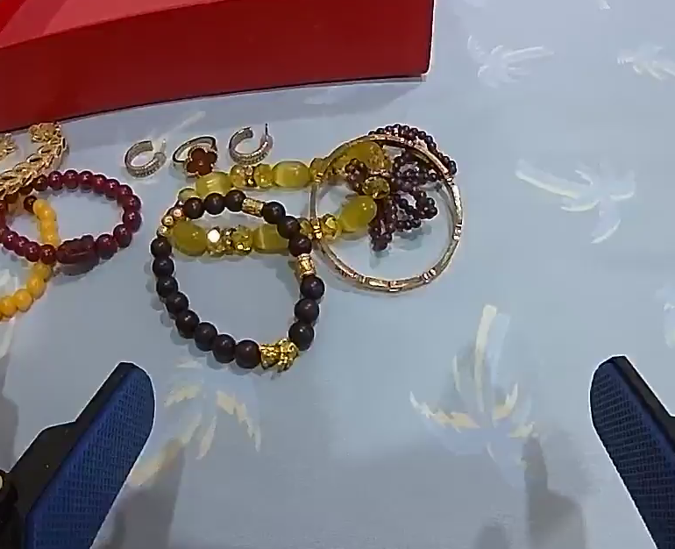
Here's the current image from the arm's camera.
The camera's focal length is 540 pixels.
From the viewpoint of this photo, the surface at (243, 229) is 192 mm away.
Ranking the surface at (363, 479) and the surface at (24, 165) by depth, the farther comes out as the surface at (24, 165).
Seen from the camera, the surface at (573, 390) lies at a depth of 156 mm.
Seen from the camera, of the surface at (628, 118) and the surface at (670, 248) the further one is the surface at (628, 118).
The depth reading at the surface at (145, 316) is 181 mm.
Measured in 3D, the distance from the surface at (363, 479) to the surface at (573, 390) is 70 mm.
